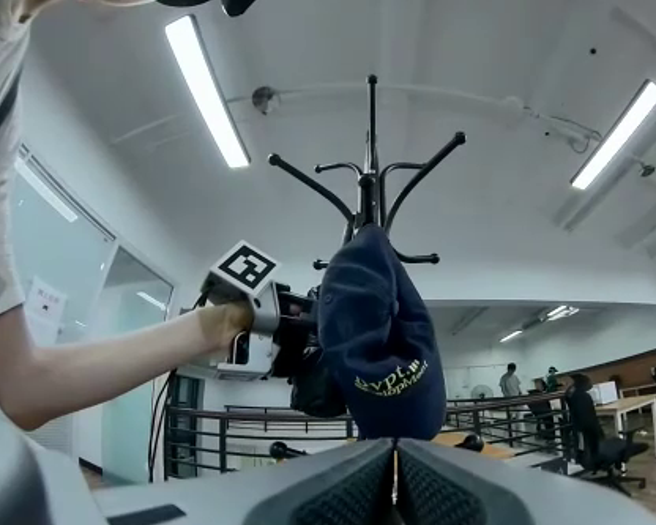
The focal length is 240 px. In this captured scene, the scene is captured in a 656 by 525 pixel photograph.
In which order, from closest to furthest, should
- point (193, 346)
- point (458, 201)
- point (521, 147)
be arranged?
1. point (193, 346)
2. point (521, 147)
3. point (458, 201)

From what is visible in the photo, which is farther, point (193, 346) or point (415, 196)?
point (415, 196)

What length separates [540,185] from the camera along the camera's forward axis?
239.1 cm

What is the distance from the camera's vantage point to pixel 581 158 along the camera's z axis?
191.5cm

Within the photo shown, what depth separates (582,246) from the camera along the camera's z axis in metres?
2.503

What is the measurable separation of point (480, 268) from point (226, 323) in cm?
315.8

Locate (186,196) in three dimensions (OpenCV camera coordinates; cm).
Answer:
(-189.4, -92.1, 319.0)

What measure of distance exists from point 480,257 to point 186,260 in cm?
403.0

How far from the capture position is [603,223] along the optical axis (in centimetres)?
227.4

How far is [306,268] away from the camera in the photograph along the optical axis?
309.2 centimetres

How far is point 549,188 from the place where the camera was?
7.799 ft

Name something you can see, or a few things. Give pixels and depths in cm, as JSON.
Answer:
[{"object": "rack", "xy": [369, 180], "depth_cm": 31.8}]

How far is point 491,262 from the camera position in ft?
8.824

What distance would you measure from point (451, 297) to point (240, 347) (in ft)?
9.185

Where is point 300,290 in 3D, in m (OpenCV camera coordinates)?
(-0.336, 0.335, 2.924)

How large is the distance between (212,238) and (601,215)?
5950 mm

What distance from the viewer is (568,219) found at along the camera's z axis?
2.443 meters

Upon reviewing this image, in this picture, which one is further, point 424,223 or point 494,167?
point 424,223
